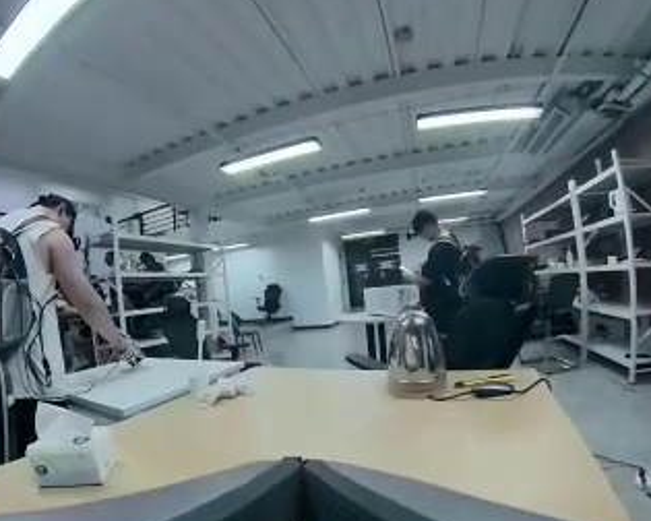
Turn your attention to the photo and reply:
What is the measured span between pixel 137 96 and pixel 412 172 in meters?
3.831

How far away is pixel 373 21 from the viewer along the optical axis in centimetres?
200.7

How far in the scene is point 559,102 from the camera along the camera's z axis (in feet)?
9.143

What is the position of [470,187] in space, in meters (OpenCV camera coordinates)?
(2.337, -1.226, 4.885)

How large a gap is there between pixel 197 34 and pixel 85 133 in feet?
5.695

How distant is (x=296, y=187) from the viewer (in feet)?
15.786

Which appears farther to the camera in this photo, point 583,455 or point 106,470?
point 106,470

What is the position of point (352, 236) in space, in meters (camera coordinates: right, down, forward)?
(0.465, -0.416, 5.435)

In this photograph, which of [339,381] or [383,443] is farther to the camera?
[339,381]

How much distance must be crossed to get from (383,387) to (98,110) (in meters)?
3.224

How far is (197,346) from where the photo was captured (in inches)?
89.57

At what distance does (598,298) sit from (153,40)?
476.2 cm

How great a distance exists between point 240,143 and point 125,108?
1.222m

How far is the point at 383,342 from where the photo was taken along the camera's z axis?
3010mm

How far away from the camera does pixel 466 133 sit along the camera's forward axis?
12.568 feet

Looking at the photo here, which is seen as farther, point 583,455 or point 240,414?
point 240,414

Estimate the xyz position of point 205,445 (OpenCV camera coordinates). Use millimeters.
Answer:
(-238, 364, 525)

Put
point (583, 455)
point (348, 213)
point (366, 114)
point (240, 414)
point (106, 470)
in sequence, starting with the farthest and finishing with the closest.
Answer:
point (348, 213) > point (366, 114) > point (240, 414) > point (106, 470) > point (583, 455)

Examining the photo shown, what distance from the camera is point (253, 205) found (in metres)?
5.140

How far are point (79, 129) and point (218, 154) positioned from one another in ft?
5.312

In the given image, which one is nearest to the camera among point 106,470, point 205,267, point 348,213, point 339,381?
point 106,470

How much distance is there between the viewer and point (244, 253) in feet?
18.267

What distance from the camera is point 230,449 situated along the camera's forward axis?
0.506m
